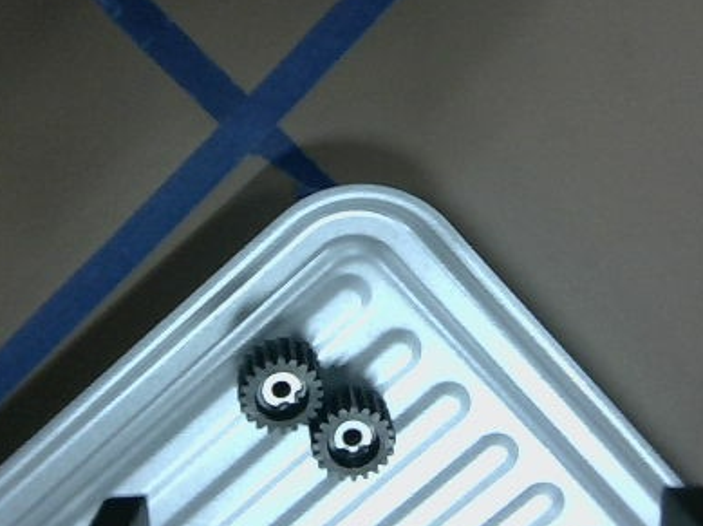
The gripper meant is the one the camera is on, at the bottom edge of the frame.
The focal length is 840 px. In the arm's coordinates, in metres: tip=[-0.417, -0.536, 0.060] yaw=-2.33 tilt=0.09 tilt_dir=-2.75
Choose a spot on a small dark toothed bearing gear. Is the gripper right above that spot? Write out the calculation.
Small dark toothed bearing gear: pixel (281, 380)
Spot straight below the gripper: (370, 411)
Offset right in the picture: about -0.022 m
Offset up in the picture: about 0.008 m
Picture right, in the arm's axes = (cos(yaw), sin(yaw)) = (cos(-2.33), sin(-2.33)) = (-0.688, -0.725)
Picture up, in the arm's axes = (-sin(yaw), cos(yaw)) = (0.725, -0.688)
Move = offset right * picture right + offset up * picture up = -0.022 * (-0.688, -0.725) + 0.008 * (0.725, -0.688) = (0.021, 0.010) m
Goal = tip + move = (-0.417, -0.536) + (0.021, 0.010) = (-0.396, -0.526) m
Distance to move = sqrt(0.021^2 + 0.010^2) = 0.023 m
Lined up (within 0.02 m)? 0.023 >= 0.02, so no
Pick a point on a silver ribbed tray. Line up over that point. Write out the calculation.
Silver ribbed tray: pixel (508, 519)
Spot straight below the gripper: (370, 411)
Offset right in the picture: about 0.039 m
Offset up in the picture: about -0.038 m
Picture right, in the arm's axes = (cos(yaw), sin(yaw)) = (cos(-2.33), sin(-2.33)) = (-0.688, -0.725)
Picture up, in the arm's axes = (-sin(yaw), cos(yaw)) = (0.725, -0.688)
Move = offset right * picture right + offset up * picture up = 0.039 * (-0.688, -0.725) + (-0.038) * (0.725, -0.688) = (-0.054, -0.002) m
Goal = tip + move = (-0.417, -0.536) + (-0.054, -0.002) = (-0.471, -0.538) m
Distance to move = sqrt((-0.054)^2 + (-0.002)^2) = 0.054 m
Lined up before the move (within 0.02 m)? 0.054 >= 0.02, so no
